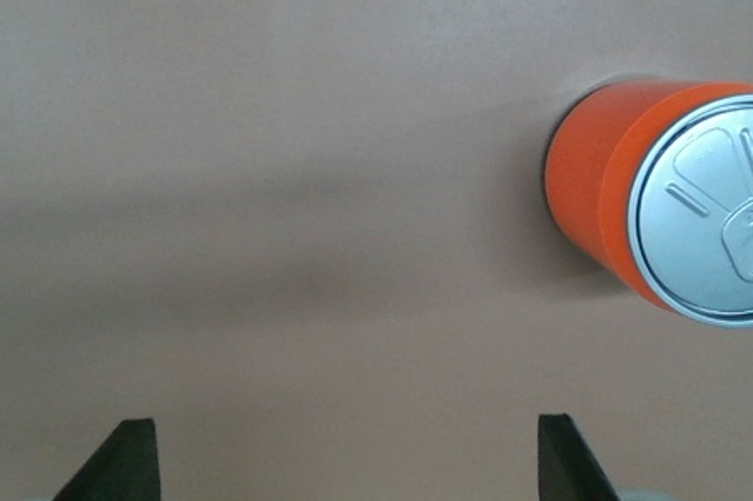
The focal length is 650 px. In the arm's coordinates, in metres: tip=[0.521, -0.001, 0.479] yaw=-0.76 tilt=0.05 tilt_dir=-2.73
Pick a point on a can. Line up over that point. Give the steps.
Can: at (712, 191)
Going straight down, the gripper lands at: (384, 173)
Offset right in the image ≈ 0.230 m
Offset up in the image ≈ 0.012 m (measured parallel to the ground, though from here the point appears below the landing spot)
Image right, in the arm's axes = (cos(yaw), sin(yaw)) = (cos(-0.76), sin(-0.76)) = (0.725, -0.689)
Image up, in the arm's axes = (-sin(yaw), cos(yaw)) = (0.689, 0.725)
Move = offset right * image right + offset up * image up = 0.230 * (0.725, -0.689) + 0.012 * (0.689, 0.725) = (0.175, -0.150) m
Target = tip + move = (0.521, -0.001) + (0.175, -0.150) = (0.696, -0.151) m
Distance to move = sqrt(0.175^2 + (-0.150)^2) = 0.230 m
Already lined up (within 0.02 m)? 0.230 >= 0.02, so no
